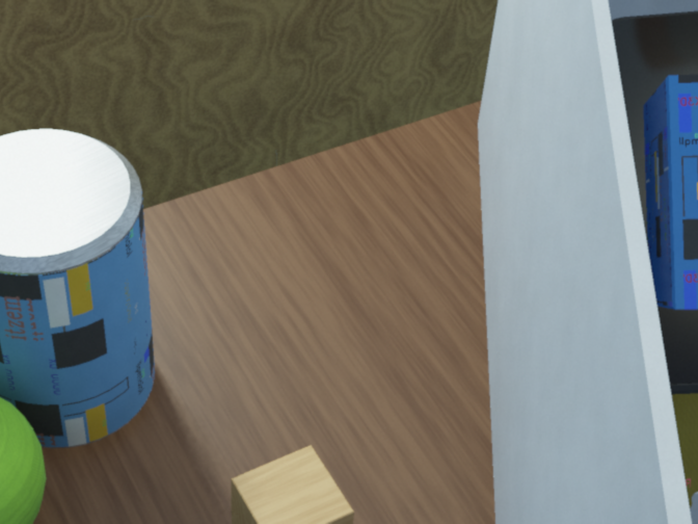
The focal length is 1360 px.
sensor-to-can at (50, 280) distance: 47 centimeters.
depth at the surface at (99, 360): 51 centimeters.
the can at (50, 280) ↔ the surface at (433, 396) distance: 18 centimeters.
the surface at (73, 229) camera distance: 48 centimeters.
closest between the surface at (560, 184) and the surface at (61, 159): The surface at (560, 184).
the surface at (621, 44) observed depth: 51 centimeters.
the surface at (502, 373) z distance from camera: 54 centimeters.
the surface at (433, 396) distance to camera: 58 centimeters.
